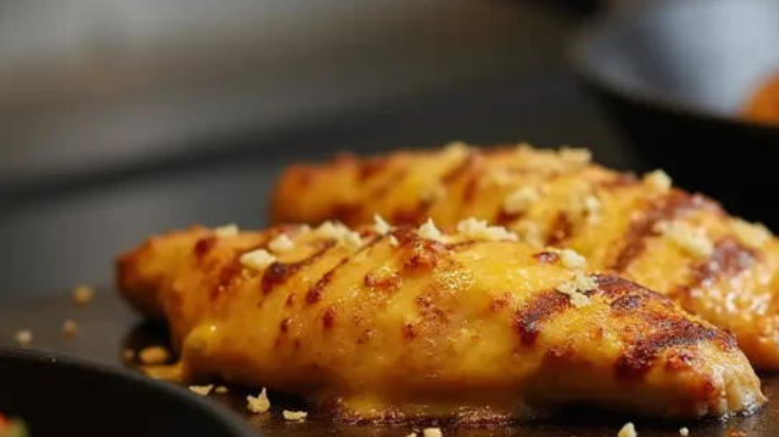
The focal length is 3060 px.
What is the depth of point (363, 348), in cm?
74.1
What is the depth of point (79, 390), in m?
0.661
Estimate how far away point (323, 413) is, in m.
0.745
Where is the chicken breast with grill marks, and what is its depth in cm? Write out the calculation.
Pixel: (429, 323)
Edge pixels: (121, 284), (756, 376)
Span in the image = sqrt((756 - 121)^2 + (376 - 284)^2) = 642 px
Actual span: about 15.6 cm
Depth = focal length * actual span / span in the image = 3060 * 15.6 / 642 = 74.4 cm
